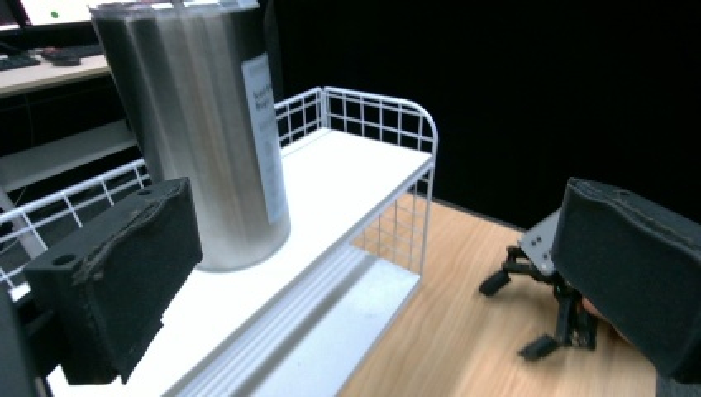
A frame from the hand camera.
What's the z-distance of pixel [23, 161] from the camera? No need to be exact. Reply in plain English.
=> I'd say 1.6 metres.
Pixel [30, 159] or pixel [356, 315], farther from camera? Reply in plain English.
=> Pixel [30, 159], I'd say.
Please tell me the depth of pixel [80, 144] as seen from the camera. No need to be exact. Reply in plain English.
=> About 1.7 metres from the camera.
